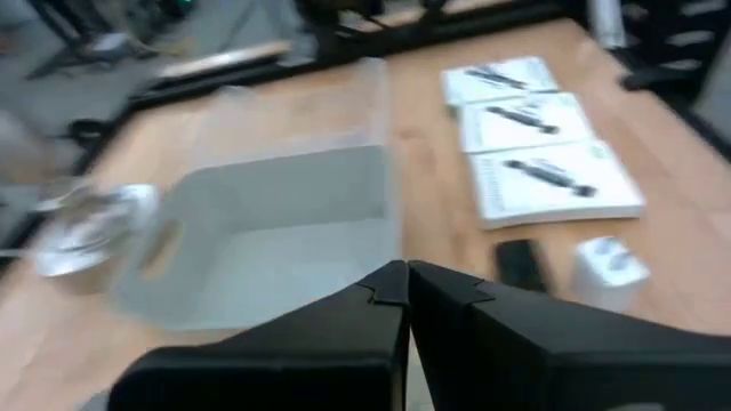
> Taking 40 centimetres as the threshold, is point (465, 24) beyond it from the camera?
yes
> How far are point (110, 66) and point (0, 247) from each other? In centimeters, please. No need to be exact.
428
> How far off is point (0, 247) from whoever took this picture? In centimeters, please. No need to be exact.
43
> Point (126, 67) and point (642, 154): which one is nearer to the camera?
point (642, 154)
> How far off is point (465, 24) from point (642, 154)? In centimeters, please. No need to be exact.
36
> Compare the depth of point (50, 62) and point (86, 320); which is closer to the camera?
point (86, 320)
